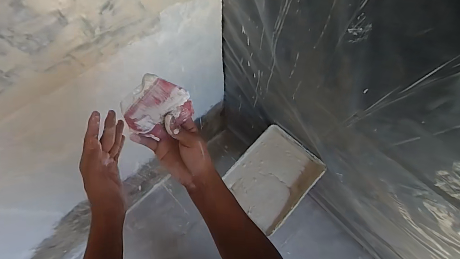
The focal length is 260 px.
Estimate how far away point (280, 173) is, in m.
1.01
